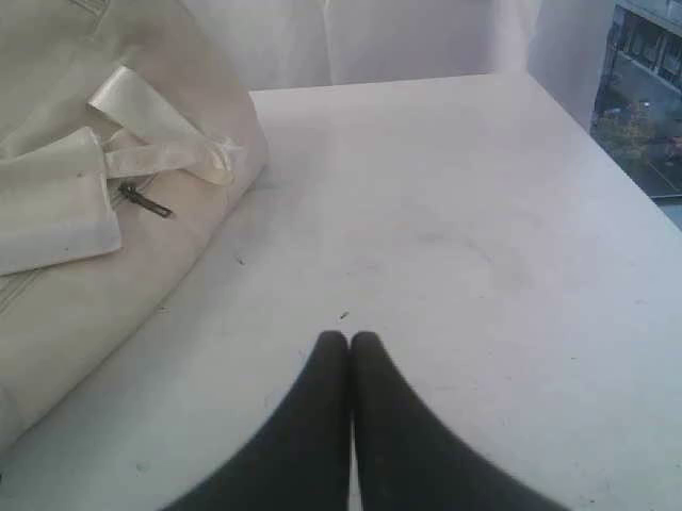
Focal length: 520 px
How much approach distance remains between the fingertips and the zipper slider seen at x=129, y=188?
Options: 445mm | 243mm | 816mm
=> 243mm
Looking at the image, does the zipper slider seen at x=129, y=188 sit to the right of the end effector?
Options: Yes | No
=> No
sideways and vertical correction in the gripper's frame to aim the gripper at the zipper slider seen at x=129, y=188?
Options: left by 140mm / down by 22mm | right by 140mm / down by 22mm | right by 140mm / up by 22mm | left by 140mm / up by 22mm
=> left by 140mm / down by 22mm
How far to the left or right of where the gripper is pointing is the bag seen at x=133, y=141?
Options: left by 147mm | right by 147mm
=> left by 147mm
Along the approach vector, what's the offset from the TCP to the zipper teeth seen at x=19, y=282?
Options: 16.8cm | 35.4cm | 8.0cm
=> 16.8cm
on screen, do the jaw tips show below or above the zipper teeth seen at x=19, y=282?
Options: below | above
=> below
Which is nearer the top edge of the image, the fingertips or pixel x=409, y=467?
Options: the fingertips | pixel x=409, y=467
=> the fingertips
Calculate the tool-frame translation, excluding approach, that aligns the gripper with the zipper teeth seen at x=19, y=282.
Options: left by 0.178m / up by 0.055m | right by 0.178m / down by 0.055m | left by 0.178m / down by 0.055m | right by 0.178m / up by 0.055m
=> left by 0.178m / down by 0.055m
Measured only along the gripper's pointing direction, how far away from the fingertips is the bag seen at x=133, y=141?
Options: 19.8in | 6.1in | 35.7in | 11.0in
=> 11.0in
